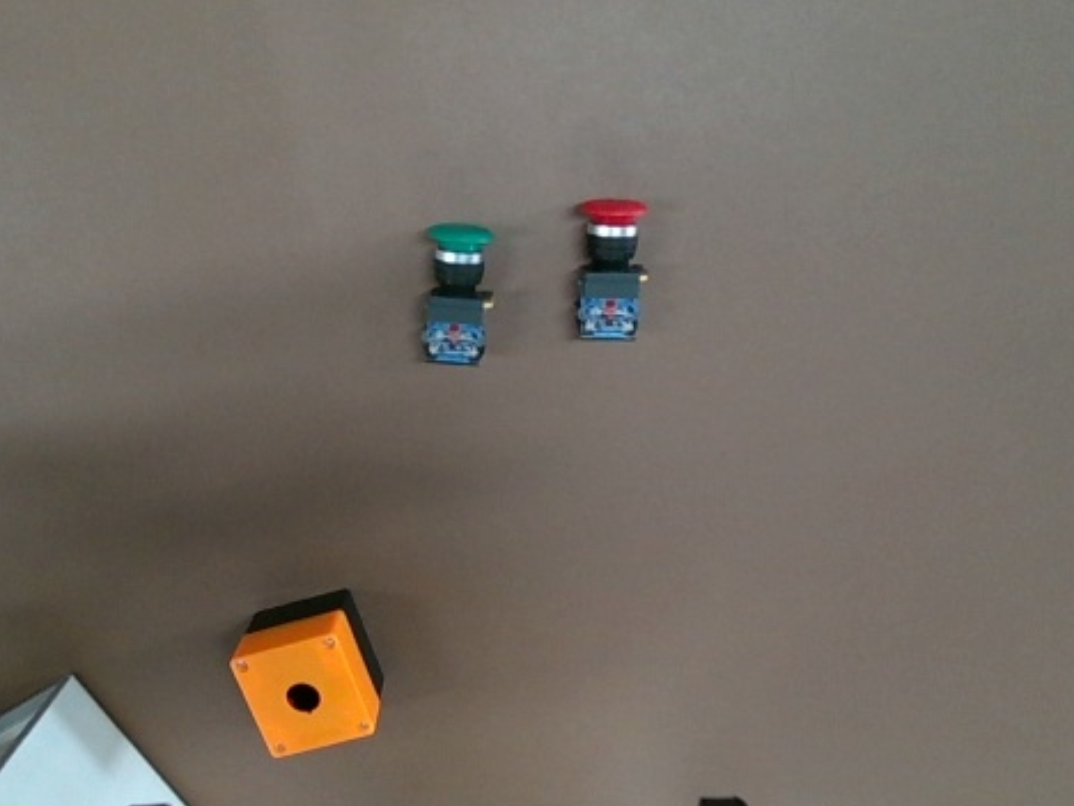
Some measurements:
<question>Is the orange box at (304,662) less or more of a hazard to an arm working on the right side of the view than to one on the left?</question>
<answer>less</answer>
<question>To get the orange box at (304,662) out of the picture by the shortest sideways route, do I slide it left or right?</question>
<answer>left</answer>
